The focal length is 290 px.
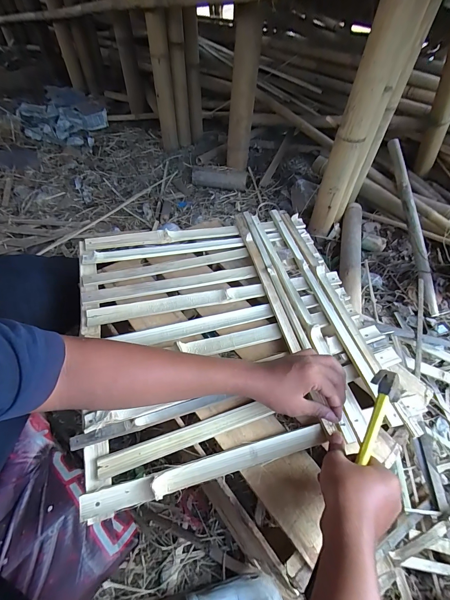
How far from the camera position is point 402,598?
57.0cm

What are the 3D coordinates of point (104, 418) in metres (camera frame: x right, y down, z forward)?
(-0.174, 0.171, 0.419)

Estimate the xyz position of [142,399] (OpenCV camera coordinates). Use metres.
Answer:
(-0.109, 0.130, 0.382)

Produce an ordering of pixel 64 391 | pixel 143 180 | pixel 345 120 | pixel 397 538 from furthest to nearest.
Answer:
pixel 143 180 → pixel 345 120 → pixel 397 538 → pixel 64 391

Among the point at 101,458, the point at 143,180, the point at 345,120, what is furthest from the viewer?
the point at 143,180

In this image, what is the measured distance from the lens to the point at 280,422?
44.8 centimetres

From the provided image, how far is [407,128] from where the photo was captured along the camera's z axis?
49.29 inches

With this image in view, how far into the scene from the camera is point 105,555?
433 mm

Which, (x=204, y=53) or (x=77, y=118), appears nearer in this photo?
(x=204, y=53)

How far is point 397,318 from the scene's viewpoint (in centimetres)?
101.4

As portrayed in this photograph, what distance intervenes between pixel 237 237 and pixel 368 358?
1.196 ft

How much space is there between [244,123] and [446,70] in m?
0.727

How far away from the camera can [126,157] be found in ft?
5.062

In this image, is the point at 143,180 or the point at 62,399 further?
the point at 143,180

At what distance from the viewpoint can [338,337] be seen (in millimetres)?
523

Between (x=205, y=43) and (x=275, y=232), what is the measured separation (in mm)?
1337

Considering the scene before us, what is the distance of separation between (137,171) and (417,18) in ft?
3.835

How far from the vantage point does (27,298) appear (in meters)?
0.592

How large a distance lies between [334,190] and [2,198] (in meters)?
1.338

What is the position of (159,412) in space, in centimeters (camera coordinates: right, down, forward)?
(-9.7, 16.7, 43.5)

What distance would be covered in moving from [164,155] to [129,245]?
1.114 m

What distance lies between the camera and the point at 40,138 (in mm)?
1475

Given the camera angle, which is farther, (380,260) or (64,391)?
(380,260)
